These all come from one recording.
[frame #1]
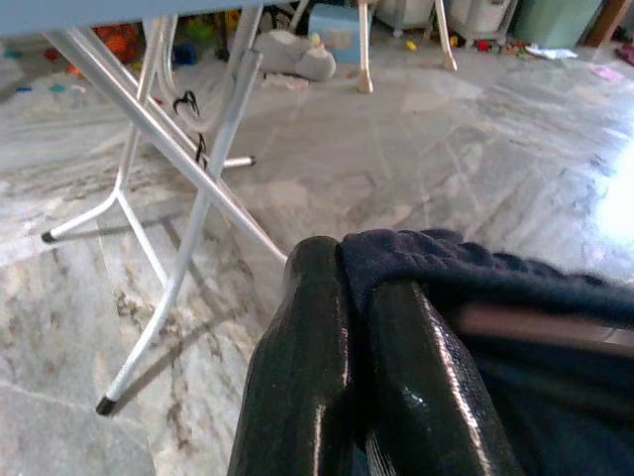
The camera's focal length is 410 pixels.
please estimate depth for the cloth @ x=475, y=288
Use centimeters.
8.9
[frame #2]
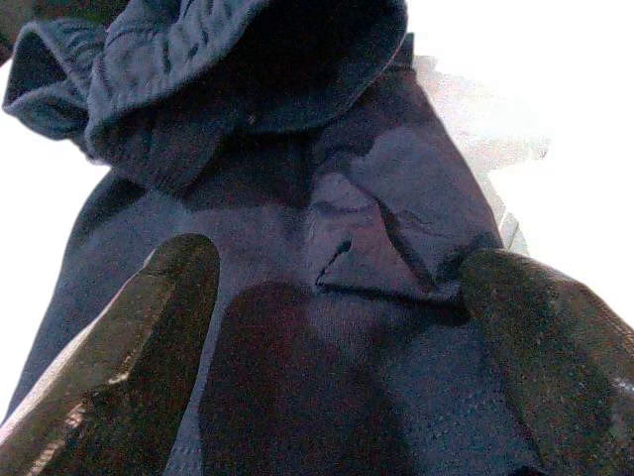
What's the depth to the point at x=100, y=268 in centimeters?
12.6
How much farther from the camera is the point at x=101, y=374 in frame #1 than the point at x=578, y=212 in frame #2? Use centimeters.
66.1
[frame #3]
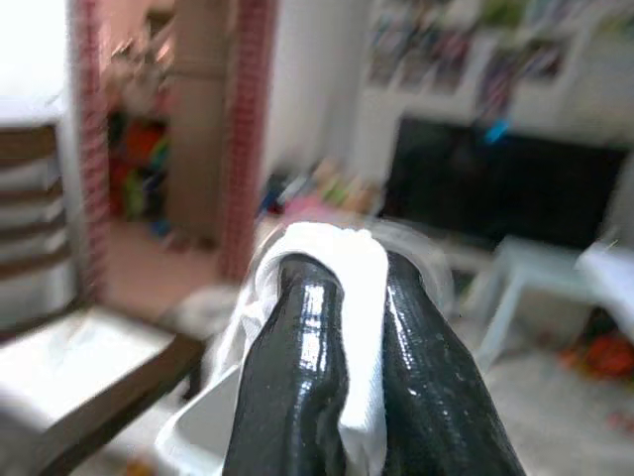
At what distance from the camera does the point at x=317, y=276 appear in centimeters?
7.1
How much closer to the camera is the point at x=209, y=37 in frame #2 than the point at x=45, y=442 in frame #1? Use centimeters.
58.6
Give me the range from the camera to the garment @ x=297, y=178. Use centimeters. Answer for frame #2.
14.6
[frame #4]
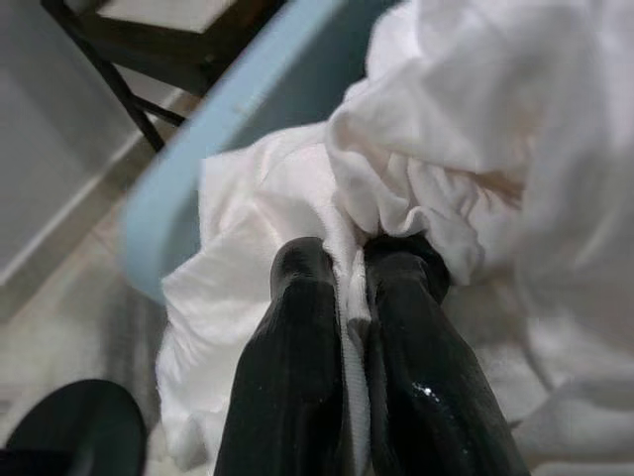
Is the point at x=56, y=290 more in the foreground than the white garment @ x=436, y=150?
No
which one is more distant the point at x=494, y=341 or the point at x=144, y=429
point at x=144, y=429
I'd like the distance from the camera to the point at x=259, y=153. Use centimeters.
14.4
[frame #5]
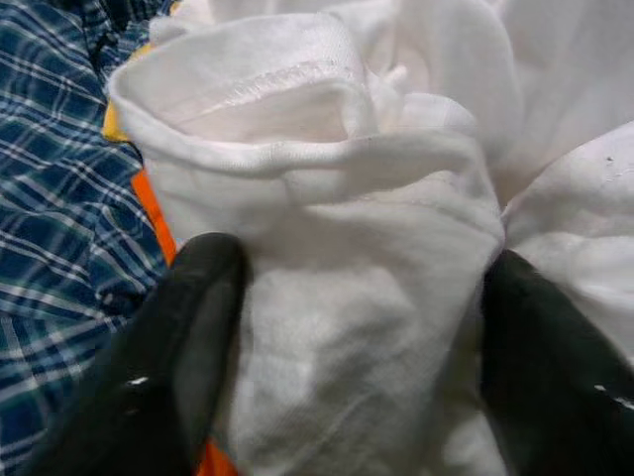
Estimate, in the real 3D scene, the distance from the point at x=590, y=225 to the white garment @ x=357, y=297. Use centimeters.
5.5
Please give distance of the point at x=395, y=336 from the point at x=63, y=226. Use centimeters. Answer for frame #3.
117.8
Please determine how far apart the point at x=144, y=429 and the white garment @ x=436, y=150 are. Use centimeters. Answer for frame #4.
90.7
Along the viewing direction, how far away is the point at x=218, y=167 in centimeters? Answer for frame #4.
14.8
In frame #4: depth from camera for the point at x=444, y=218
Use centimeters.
8.3
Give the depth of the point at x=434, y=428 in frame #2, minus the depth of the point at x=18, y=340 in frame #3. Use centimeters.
-78.7
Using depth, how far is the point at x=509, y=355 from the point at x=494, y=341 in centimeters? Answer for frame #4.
0.4
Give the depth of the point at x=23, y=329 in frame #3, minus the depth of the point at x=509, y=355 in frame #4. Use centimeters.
81.4
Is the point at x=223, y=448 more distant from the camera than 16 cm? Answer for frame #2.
No
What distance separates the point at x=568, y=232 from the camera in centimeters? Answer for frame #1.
116.8
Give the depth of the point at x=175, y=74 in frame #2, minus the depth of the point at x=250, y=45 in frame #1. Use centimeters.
-43.8
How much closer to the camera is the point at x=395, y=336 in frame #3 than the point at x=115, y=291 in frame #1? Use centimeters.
85.8
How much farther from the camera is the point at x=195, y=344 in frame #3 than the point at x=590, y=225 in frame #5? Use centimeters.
83.9
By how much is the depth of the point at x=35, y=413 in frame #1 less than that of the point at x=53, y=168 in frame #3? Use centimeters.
23.3
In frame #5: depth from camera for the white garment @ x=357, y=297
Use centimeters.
7.7
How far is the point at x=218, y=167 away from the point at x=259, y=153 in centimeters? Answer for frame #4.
1.7
